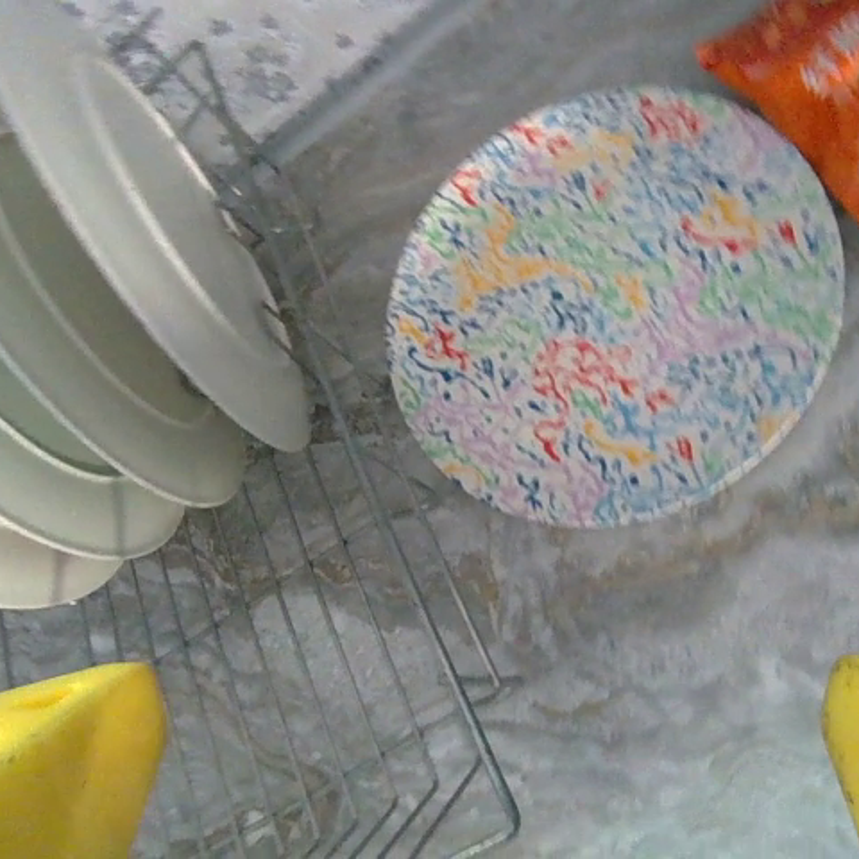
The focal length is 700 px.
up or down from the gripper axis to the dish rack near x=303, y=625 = down
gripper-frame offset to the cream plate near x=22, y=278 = left: 0.190 m / up: 0.008 m / forward: 0.213 m
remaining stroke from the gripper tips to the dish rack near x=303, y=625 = 0.263 m
